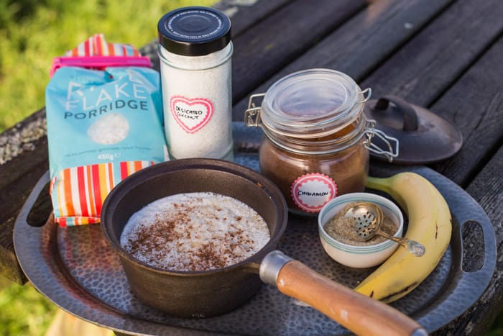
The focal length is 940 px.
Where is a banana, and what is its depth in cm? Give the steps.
Position in the image: (417, 229)
Edges: (394, 300), (425, 179)
Span in pixels = √((425 - 394)² + (300 - 179)²) = 125 px
Actual span ≈ 11.0 cm
Distance = focal length × actual span / span in pixels = 940 × 11.0 / 125 = 82.7 cm
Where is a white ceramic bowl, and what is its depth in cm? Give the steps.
Position in the image: (355, 250)
Edges: (320, 238), (402, 225)
Span in pixels = √((402 - 320)² + (238 - 225)²) = 83 px
Actual span ≈ 7.3 cm
Distance = focal length × actual span / span in pixels = 940 × 7.3 / 83 = 82.7 cm
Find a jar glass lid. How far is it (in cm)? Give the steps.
Position in the image: (312, 103)
Edges: (261, 111), (363, 94)
Span in pixels = √((363 - 261)² + (111 - 94)²) = 103 px
Actual span ≈ 9.5 cm
Distance = focal length × actual span / span in pixels = 940 × 9.5 / 103 = 86.7 cm
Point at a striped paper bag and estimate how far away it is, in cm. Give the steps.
Position in the image: (100, 128)
Edges: (77, 224), (118, 44)
Span in pixels = √((118 - 77)² + (224 - 44)²) = 185 px
Actual span ≈ 17.9 cm
Distance = focal length × actual span / span in pixels = 940 × 17.9 / 185 = 91.0 cm
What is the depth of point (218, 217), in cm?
84.9
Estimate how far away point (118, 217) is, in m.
0.83
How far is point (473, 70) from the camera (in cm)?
114.3
